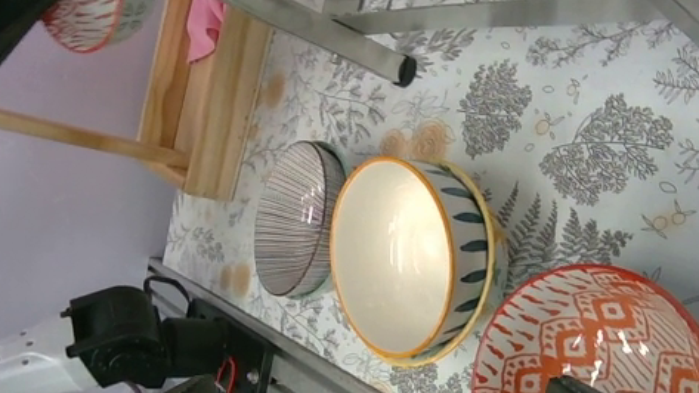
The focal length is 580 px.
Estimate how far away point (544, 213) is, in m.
0.335
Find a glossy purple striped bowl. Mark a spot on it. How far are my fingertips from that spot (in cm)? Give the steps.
Where the fingertips would meet: at (382, 357), depth ≈ 14.9 cm
Glossy purple striped bowl: at (302, 188), depth ≈ 46.2 cm
Ahead = object depth - fingertip depth = 46.2 - 14.9 = 31.3 cm
Right of the fingertips ≈ -6.5 cm
Down from the fingertips ≈ -9.5 cm
Distance = sqrt(ahead^2 + right^2 + down^2) = sqrt(31.3^2 + (-6.5)^2 + (-9.5)^2) = 33.3 cm
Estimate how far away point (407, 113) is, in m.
0.439
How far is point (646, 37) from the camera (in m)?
0.296
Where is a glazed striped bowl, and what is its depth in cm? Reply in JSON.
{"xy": [407, 226], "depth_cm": 35.7}
